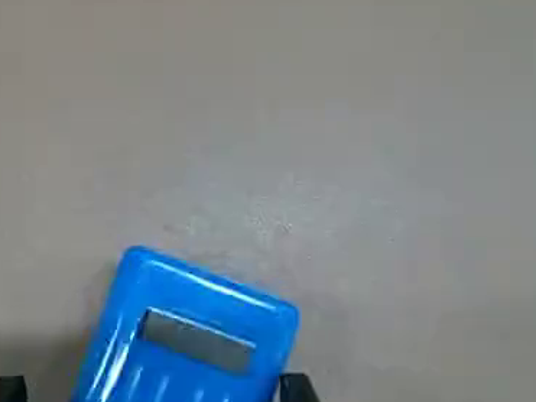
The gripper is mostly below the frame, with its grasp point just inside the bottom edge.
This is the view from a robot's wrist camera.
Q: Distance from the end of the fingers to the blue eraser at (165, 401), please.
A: 1.2 centimeters.
